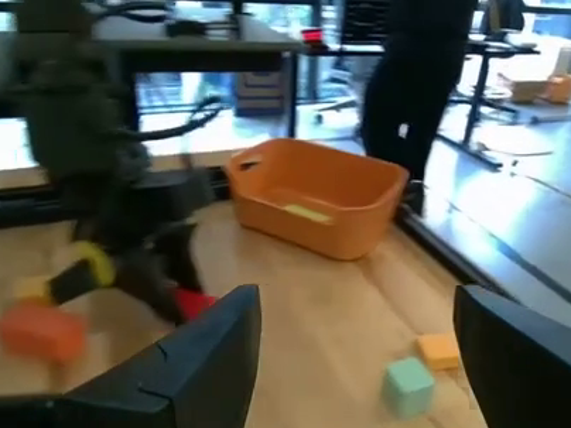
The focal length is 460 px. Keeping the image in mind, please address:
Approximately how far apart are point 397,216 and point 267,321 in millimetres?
259

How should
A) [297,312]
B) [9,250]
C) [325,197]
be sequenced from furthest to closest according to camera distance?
[325,197] > [9,250] > [297,312]

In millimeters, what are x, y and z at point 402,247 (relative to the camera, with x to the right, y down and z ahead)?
(144, 42, 559)

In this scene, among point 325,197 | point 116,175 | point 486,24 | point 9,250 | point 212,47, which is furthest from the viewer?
point 486,24

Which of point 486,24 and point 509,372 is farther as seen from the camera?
point 486,24

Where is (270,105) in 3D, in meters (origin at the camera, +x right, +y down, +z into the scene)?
(-0.106, -0.835, 3.586)

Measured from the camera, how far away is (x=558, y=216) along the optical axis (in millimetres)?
2498

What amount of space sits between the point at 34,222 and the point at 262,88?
3115mm

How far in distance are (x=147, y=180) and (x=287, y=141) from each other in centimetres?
29.4

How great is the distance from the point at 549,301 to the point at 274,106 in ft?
7.977

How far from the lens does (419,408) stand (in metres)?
0.347

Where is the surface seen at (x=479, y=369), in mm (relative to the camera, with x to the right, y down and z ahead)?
(39, 31, 89)

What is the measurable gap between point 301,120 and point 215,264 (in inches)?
122.36

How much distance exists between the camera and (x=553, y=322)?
0.078 metres

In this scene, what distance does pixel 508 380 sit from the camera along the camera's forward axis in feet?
0.257

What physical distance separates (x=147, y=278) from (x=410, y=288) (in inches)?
10.55

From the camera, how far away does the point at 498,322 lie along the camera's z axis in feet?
0.267

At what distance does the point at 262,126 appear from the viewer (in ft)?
11.200

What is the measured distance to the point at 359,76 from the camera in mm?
3486

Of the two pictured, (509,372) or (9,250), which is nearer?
(509,372)

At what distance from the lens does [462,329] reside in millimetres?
96

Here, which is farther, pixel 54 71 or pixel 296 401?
pixel 296 401

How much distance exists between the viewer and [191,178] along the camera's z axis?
1.273ft
